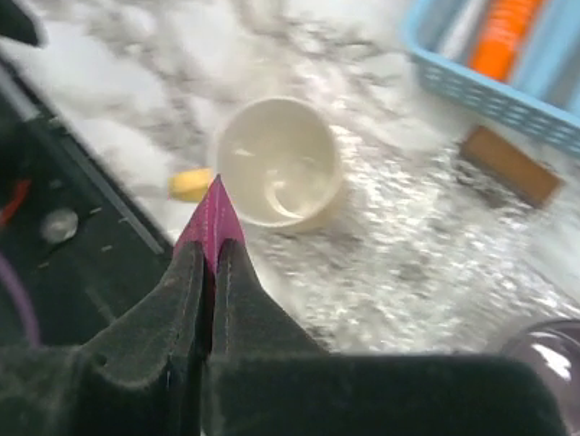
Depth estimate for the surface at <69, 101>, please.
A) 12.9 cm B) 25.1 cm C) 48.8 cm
C
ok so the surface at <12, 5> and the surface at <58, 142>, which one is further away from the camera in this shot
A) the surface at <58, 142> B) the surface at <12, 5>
A
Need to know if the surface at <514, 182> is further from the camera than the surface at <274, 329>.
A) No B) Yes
B
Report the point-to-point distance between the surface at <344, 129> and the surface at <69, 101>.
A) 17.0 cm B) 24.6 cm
B
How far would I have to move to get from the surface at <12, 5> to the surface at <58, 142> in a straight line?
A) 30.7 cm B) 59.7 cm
A
